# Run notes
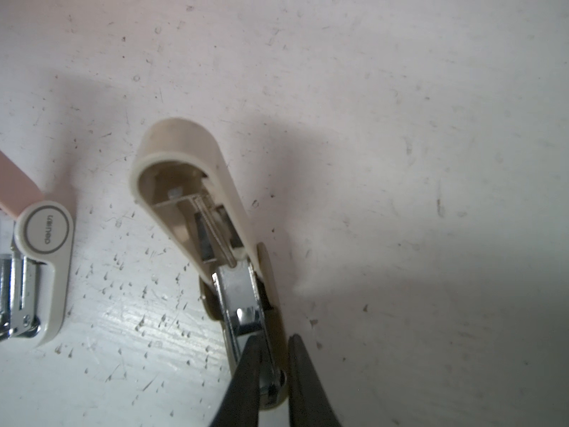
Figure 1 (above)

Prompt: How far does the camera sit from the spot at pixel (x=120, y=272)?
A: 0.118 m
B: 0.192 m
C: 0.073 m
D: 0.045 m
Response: A: 0.118 m

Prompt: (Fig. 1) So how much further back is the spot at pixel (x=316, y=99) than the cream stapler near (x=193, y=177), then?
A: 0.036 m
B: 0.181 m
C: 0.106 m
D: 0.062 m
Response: D: 0.062 m

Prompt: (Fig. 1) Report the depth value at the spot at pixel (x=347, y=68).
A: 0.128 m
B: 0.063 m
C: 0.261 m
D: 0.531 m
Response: A: 0.128 m

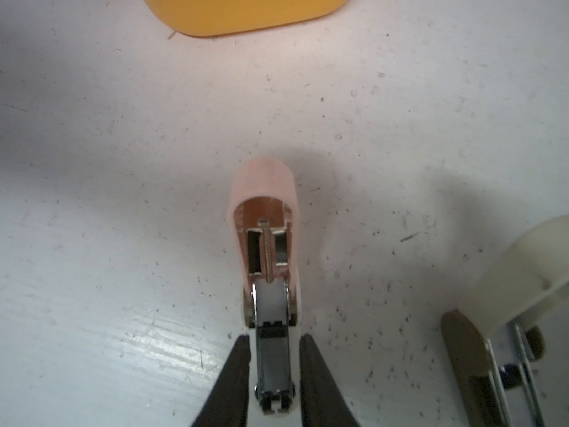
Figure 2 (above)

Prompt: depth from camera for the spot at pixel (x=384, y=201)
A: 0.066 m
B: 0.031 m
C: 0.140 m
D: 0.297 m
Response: C: 0.140 m

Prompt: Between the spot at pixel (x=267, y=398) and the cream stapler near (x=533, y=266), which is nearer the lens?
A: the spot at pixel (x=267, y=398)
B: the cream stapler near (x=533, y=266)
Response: B: the cream stapler near (x=533, y=266)

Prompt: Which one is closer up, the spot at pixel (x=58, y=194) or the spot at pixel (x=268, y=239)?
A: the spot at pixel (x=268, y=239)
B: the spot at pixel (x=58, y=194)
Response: A: the spot at pixel (x=268, y=239)

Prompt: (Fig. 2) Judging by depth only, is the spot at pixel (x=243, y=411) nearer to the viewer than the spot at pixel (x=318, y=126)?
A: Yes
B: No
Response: A: Yes

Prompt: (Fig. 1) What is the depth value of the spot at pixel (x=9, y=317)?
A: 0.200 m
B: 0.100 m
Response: B: 0.100 m

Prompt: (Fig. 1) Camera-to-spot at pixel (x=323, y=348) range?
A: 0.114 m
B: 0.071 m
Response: A: 0.114 m

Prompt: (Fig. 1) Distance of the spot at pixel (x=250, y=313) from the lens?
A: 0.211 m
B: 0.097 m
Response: B: 0.097 m

